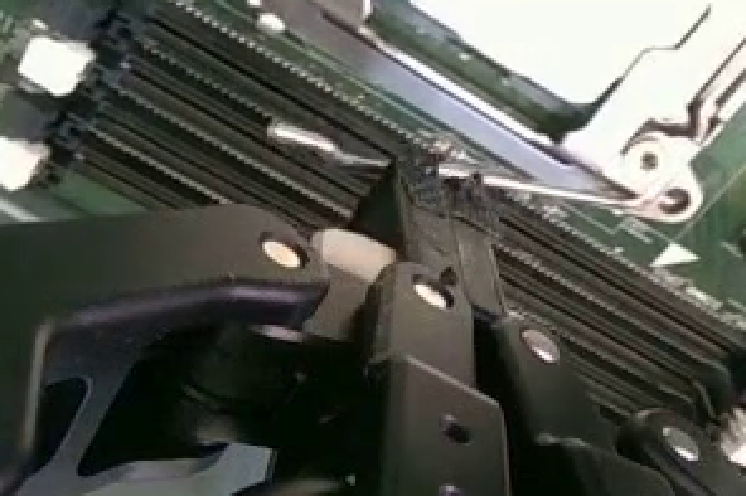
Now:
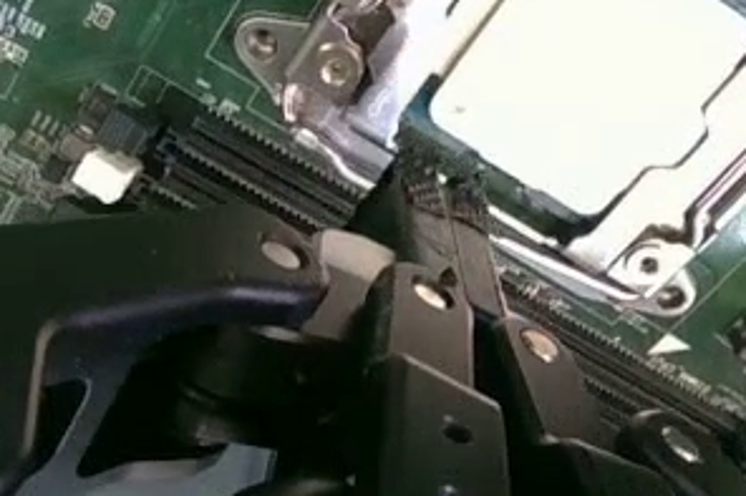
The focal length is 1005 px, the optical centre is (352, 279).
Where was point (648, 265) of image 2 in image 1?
[649, 162]
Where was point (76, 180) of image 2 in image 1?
[23, 69]
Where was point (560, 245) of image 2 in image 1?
[552, 142]
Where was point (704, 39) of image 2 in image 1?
out of view
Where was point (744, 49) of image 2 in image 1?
out of view
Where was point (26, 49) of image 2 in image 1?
out of view
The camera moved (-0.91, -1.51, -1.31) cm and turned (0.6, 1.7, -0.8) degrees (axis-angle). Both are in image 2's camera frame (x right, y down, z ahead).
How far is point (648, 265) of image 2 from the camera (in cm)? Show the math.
Match in image 1: (649, 162)
Lens distortion: small
Without the rotation = (649, 162) rotated by (-0.6, -1.7, 0.8) degrees = (618, 177)
Disparity in y = 177 - 265 = -88 px
Pixels from centre = 177 - 279 = -102 px
Depth = (focal length × move down - pixels from centre × move ahead) / disparity = (1005 × (-1.51) - (-102) × (-1.31)) / (-88) = (-1517.55 - 133.62) / (-88) = -1651.17 / (-88) = 18.8 cm
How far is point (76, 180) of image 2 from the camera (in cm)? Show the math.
Match in image 1: (23, 69)
Lens distortion: small
Without the rotation = (23, 69) rotated by (-0.6, -1.7, 0.8) degrees = (-7, 73)
Disparity in y = 73 - 180 = -107 px
Pixels from centre = 73 - 279 = -206 px
Depth = (focal length × move down - pixels from centre × move ahead) / disparity = (1005 × (-1.51) - (-206) × (-1.31)) / (-107) = (-1517.55 - 269.86) / (-107) = -1787.41 / (-107) = 16.7 cm
